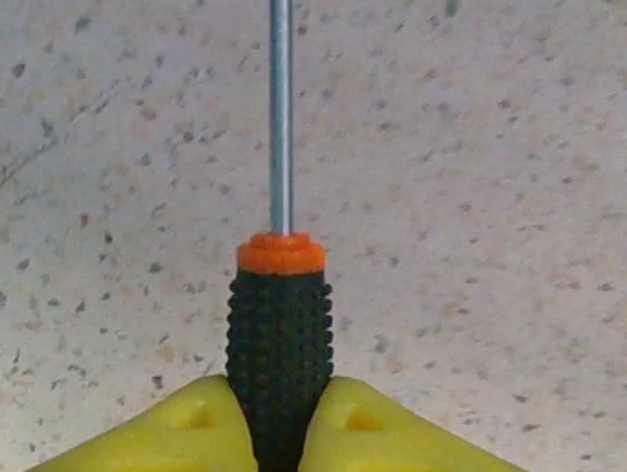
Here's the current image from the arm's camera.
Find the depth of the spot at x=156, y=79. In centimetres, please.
~16.9 cm
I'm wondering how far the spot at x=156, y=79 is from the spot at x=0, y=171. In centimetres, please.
~4.2 cm
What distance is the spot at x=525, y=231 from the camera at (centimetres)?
~19.0 cm
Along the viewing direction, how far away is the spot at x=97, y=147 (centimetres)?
~16.6 cm
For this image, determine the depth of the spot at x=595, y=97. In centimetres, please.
~19.5 cm
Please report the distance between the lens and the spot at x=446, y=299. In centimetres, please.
~18.5 cm
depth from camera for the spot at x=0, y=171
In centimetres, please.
~16.1 cm
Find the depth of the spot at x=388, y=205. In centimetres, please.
~18.1 cm
